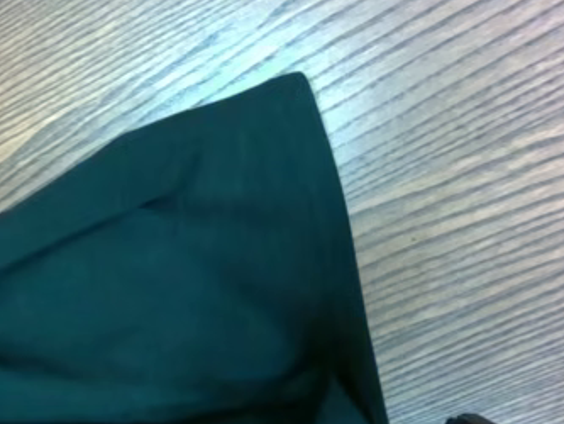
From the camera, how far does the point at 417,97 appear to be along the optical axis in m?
0.308

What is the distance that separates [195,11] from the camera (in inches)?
12.17

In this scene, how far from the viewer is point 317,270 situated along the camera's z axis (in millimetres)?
308

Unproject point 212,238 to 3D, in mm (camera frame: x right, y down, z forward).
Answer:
(-40, 15, 308)

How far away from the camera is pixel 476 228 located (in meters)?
0.308

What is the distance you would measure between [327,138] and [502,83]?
90 mm

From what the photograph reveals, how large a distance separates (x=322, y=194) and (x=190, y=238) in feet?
0.252

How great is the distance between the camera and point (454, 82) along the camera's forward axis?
308 millimetres

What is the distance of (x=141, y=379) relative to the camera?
1.008ft

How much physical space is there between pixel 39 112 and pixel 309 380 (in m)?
0.220

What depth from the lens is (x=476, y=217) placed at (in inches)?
12.14

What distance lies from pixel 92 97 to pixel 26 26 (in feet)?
0.198

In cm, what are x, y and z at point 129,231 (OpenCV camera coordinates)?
(-8.8, 1.1, 30.8)

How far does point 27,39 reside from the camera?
311 mm

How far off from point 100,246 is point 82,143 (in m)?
0.062

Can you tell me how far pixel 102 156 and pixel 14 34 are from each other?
0.305 ft

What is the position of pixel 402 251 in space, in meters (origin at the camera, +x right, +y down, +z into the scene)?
(0.062, 0.022, 0.309)

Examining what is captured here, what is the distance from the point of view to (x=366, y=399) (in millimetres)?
306
